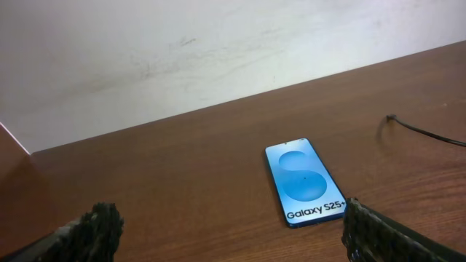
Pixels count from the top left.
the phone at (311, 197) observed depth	29.2 cm.
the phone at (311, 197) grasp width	7.4 cm.
